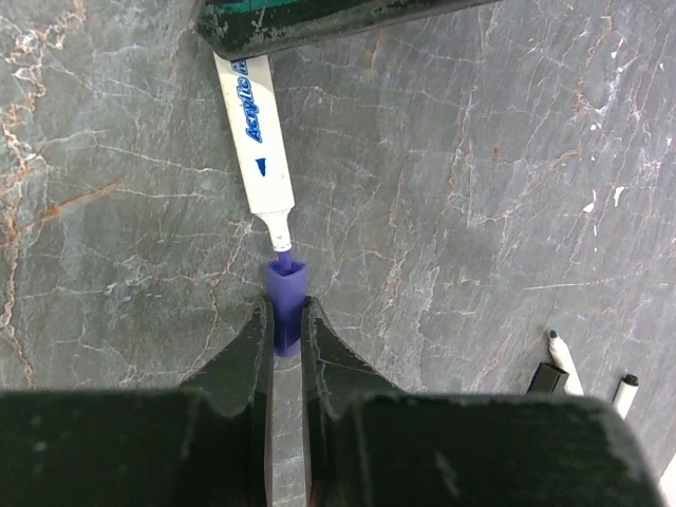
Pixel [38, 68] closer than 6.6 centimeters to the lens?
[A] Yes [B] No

B

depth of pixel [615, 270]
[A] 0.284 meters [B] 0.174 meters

A

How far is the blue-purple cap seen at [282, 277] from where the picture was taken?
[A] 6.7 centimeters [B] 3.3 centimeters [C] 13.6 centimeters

C

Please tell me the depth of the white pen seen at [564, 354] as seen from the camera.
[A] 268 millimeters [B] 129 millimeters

A

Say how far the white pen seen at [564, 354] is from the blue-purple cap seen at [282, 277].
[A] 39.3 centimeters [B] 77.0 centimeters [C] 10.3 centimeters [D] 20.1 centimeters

D

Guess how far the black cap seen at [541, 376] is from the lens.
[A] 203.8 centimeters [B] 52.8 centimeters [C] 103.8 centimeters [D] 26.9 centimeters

D

